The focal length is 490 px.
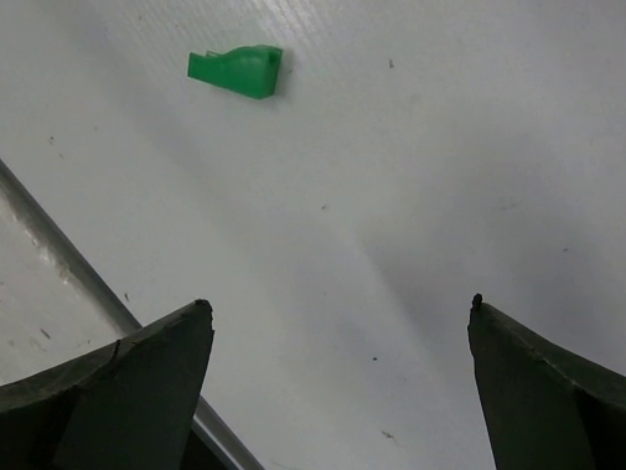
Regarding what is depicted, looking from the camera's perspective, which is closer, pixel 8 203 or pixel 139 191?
pixel 139 191

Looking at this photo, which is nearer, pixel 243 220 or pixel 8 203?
pixel 243 220

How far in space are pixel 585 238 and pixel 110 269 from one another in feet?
0.78

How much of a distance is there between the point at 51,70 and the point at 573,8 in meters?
0.22

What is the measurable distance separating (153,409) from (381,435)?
0.624ft

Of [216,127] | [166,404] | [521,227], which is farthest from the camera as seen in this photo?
[216,127]

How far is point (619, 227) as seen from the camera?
0.19 metres

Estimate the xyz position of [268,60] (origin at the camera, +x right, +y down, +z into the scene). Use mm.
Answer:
(-17, -68, 194)

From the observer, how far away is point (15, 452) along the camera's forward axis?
0.222 ft

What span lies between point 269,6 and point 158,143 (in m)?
0.08

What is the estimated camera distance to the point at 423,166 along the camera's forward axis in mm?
203

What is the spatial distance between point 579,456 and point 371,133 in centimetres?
15.5

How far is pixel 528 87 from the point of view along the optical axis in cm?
17.9

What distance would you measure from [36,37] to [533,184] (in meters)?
0.23

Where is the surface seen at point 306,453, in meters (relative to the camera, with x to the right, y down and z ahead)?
(-0.004, 0.132, 0.290)

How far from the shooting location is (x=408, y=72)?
7.48 inches

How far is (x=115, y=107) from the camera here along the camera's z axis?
234mm

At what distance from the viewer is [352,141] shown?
0.21 m

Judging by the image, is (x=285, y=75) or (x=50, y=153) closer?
(x=285, y=75)

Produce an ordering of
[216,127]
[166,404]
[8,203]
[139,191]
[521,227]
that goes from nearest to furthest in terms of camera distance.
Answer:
[166,404]
[521,227]
[216,127]
[139,191]
[8,203]

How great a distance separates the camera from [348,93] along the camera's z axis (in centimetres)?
20.0

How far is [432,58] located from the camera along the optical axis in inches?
7.31

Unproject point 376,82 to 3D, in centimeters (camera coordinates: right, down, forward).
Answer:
(2.6, -6.1, 19.5)
